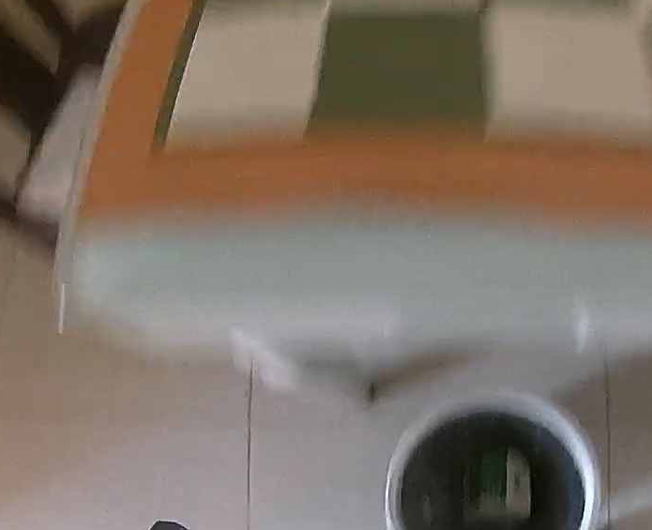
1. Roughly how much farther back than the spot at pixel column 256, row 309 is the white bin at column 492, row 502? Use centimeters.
46.2 cm
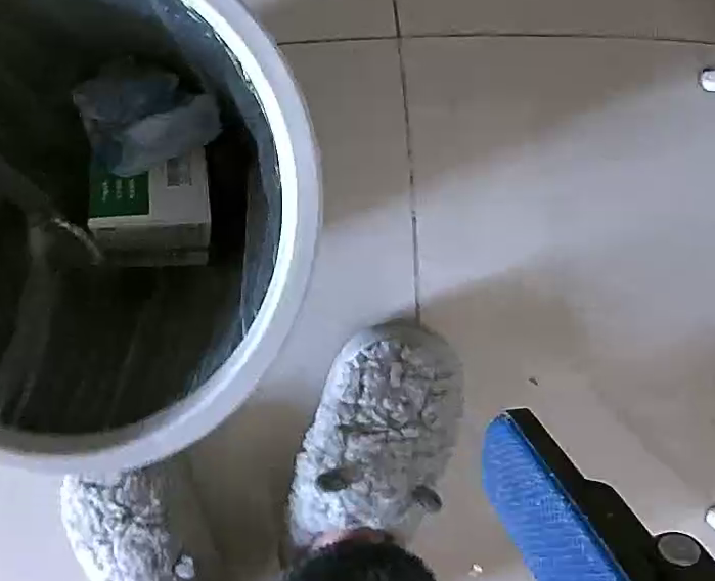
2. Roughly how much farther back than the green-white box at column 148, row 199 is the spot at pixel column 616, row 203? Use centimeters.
18.9 cm
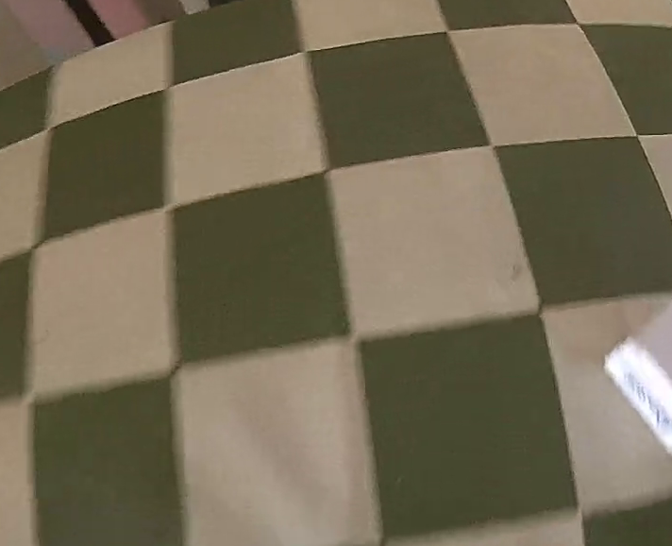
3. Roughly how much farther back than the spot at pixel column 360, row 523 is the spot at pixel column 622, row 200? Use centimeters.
4.1 cm
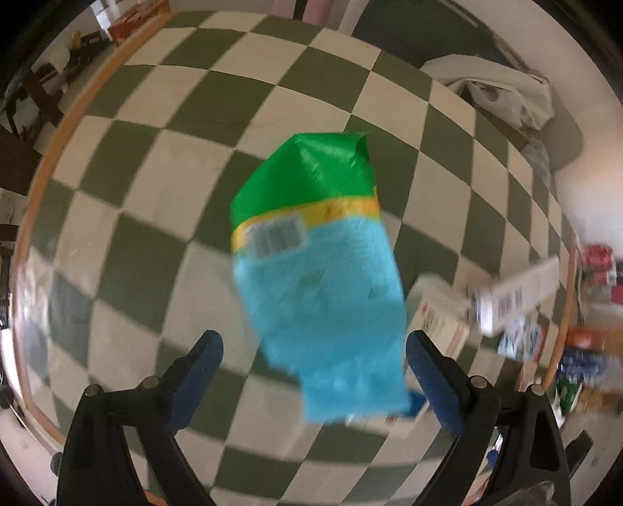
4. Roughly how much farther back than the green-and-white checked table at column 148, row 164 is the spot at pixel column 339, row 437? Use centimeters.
2.5 cm
